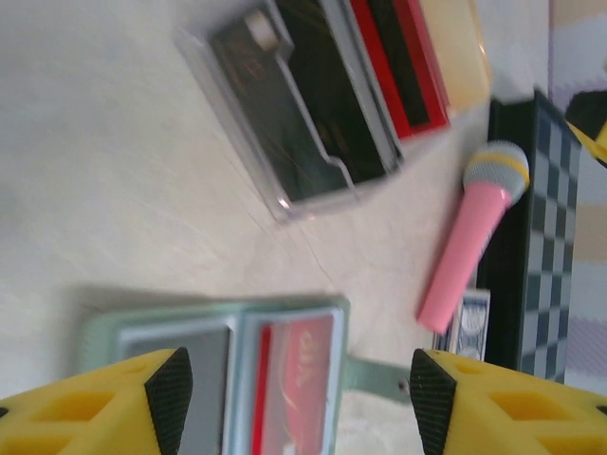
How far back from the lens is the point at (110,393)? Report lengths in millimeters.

68

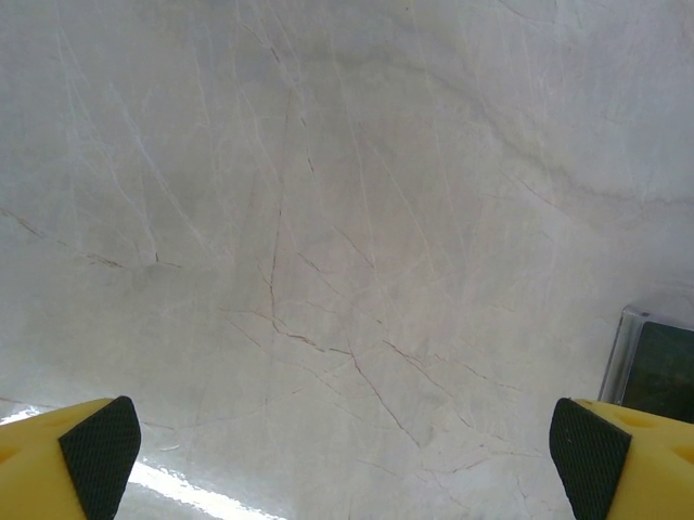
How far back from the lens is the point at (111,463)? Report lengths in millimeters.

83

